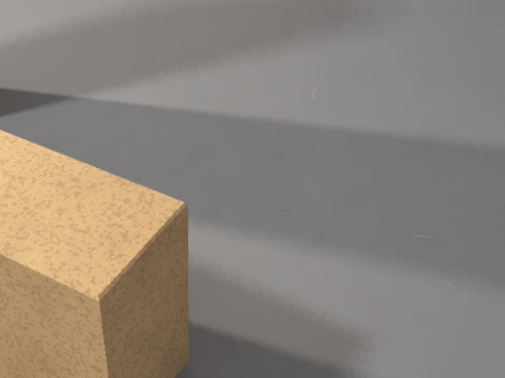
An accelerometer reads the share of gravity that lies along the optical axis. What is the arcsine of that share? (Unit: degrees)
40
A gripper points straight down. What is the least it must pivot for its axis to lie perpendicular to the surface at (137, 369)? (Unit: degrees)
90
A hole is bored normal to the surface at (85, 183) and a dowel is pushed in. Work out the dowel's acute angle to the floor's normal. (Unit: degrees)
0
